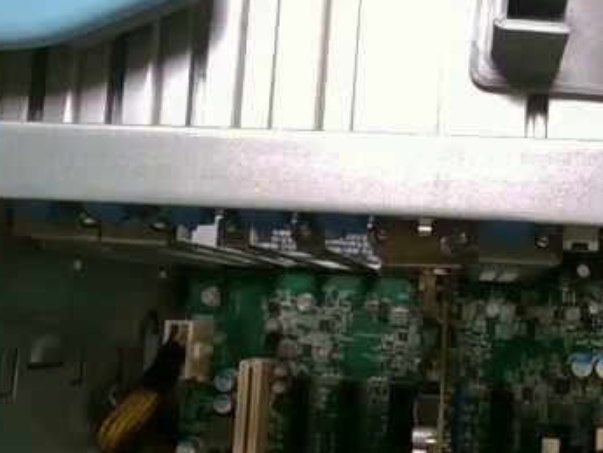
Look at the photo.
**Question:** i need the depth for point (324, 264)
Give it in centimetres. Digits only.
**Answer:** 28.0

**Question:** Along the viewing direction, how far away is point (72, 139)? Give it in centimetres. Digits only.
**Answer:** 15.4

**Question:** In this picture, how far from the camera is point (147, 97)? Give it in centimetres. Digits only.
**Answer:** 33.6

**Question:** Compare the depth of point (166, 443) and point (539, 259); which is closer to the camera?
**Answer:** point (539, 259)

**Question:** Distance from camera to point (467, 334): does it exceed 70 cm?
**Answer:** no

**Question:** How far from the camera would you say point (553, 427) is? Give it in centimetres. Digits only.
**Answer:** 26.2

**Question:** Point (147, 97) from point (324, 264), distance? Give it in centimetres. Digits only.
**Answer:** 12.3

